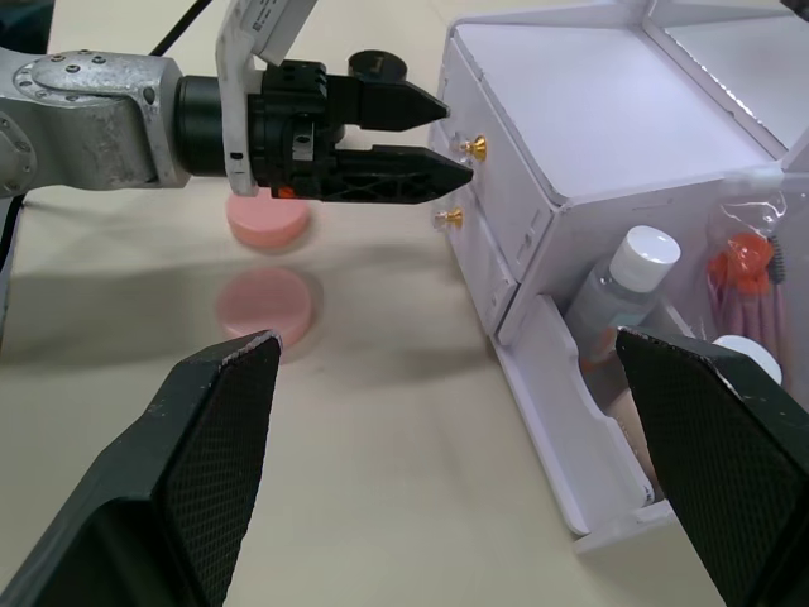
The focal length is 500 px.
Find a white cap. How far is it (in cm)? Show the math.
Pixel: (647, 253)
Opposite edges: (627, 287), (661, 233)
Apparent size = √((661 - 627)² + (287 - 233)²) = 64 px
Real size ≈ 2.7 cm
Depth = focal length × real size / apparent size = 500 × 2.7 / 64 = 21.1 cm
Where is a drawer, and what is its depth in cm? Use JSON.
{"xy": [518, 211], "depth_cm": 23.9}
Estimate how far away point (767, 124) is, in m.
0.233
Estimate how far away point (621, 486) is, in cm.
20.7
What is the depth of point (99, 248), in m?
0.314
